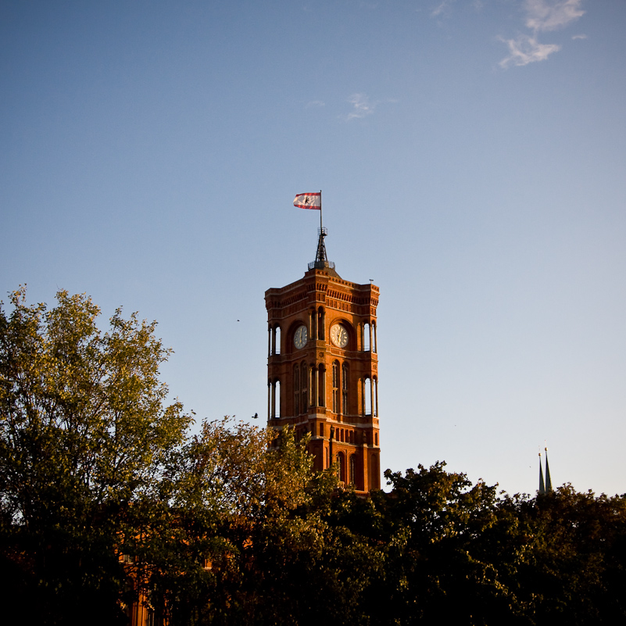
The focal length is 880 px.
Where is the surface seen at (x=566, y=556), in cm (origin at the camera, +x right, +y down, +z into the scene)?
(1259, 1204, 4338)

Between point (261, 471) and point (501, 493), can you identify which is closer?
point (261, 471)

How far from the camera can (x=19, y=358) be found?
33.8 m

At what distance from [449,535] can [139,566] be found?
14748 mm

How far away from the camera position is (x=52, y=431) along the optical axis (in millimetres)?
32625

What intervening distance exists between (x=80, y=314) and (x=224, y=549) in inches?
437

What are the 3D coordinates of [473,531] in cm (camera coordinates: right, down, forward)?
(751, 1022, 4103)

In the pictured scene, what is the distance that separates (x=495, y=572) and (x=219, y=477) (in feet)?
43.1

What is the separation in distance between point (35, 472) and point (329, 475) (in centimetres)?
1480

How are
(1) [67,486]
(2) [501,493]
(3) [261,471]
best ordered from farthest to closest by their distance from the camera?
(2) [501,493] > (3) [261,471] > (1) [67,486]

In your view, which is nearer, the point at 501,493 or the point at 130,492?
the point at 130,492

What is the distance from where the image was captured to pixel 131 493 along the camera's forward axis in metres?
33.3

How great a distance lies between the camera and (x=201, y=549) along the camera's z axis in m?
33.4

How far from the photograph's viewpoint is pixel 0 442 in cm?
3241

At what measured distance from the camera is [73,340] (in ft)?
116

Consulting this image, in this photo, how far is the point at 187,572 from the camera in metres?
32.3

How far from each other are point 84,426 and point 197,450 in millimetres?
4884

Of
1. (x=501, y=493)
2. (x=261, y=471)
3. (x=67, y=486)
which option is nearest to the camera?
(x=67, y=486)

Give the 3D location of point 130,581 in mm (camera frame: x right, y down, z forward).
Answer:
(-7540, 11133, 36250)

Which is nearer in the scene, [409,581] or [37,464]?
[37,464]

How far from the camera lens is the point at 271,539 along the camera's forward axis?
36094mm

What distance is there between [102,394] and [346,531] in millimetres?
12010

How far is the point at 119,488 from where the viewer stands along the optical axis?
33.3 m
